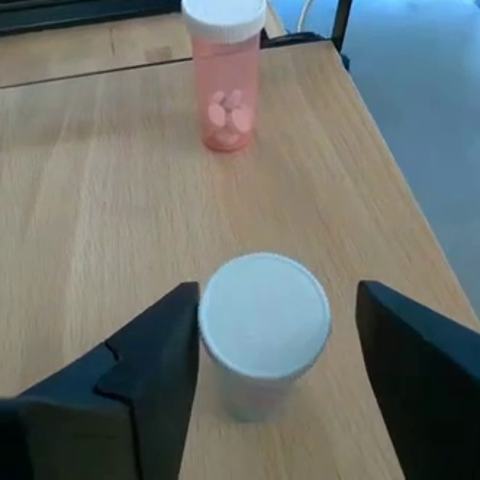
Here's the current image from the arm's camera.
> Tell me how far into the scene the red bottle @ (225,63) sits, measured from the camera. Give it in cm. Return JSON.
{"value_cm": 15.5}
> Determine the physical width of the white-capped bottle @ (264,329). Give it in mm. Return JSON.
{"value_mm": 25}
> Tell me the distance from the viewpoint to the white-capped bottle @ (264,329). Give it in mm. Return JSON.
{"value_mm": 89}
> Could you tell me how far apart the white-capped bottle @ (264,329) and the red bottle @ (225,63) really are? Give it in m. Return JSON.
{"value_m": 0.099}
